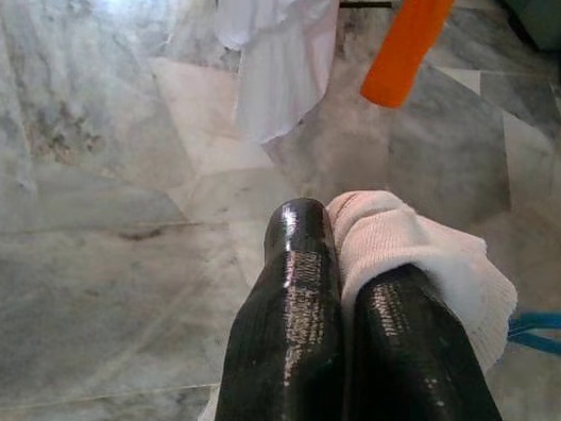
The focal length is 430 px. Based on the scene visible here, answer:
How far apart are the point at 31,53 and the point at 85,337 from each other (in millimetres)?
699

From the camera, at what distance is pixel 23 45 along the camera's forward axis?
1.038 meters

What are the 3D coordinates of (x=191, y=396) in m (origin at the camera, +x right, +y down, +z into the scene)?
(-0.141, 0.298, 0.704)

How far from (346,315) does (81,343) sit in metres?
0.770

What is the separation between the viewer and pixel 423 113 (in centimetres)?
105.6

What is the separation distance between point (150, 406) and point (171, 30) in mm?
883

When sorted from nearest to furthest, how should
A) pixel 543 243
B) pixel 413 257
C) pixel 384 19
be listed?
pixel 413 257
pixel 543 243
pixel 384 19

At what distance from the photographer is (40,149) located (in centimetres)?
90.3

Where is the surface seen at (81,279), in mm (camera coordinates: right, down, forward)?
(-352, 122, 784)

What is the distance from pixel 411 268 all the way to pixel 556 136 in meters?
1.236

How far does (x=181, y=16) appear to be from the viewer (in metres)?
1.142

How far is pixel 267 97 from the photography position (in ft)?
2.570

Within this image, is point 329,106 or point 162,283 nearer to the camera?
point 162,283

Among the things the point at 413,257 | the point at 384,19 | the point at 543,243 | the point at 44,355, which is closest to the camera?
the point at 413,257

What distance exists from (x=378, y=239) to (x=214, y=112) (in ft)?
3.161

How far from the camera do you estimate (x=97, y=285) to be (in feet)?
2.560

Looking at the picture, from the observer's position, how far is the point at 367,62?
1126 mm

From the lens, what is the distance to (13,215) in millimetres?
832

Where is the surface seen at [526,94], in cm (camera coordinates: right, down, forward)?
(67.9, -32.1, 113.6)

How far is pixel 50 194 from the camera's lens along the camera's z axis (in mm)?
859

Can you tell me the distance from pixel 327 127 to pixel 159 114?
1.256ft

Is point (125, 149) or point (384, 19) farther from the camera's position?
point (384, 19)

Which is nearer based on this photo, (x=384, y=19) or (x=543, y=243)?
(x=543, y=243)
